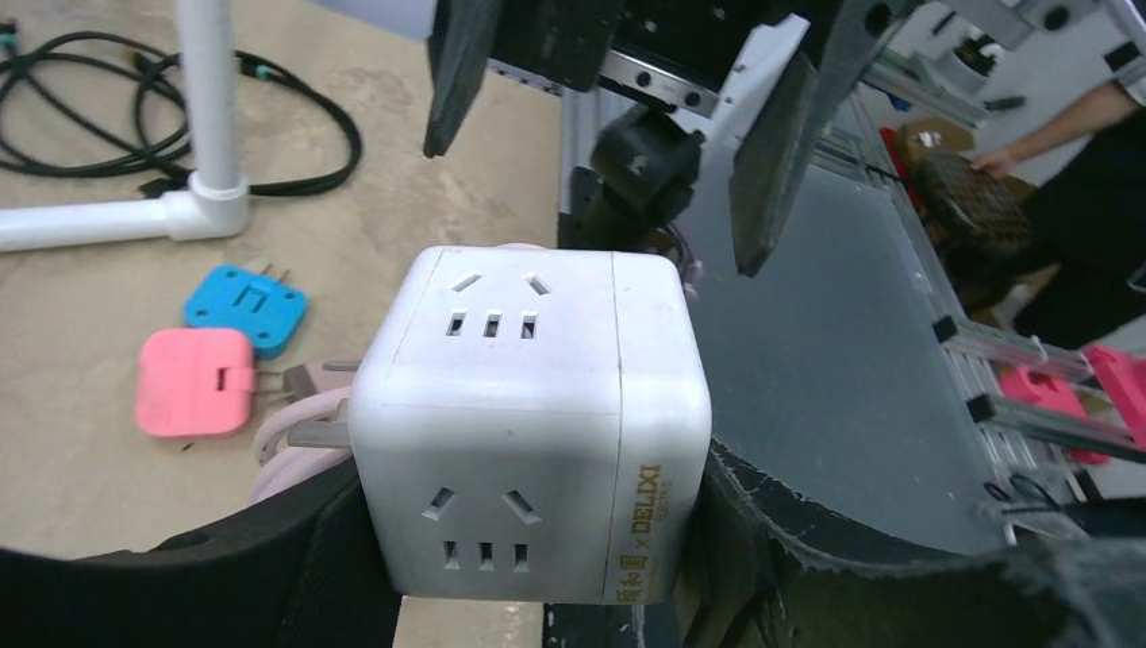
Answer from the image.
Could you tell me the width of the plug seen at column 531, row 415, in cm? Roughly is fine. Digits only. 6
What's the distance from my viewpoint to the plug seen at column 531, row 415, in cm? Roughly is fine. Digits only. 9
